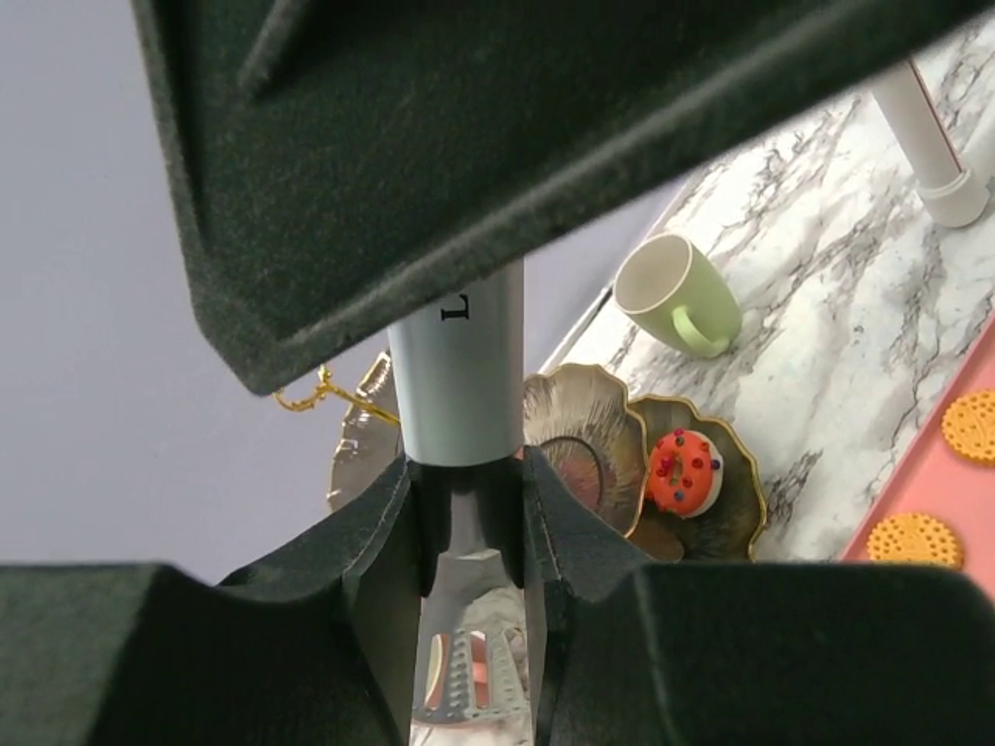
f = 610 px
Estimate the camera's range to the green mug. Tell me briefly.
0.513 metres.
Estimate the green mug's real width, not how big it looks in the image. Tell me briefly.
About 0.074 metres.
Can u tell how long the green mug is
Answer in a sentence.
My estimate is 0.119 metres.
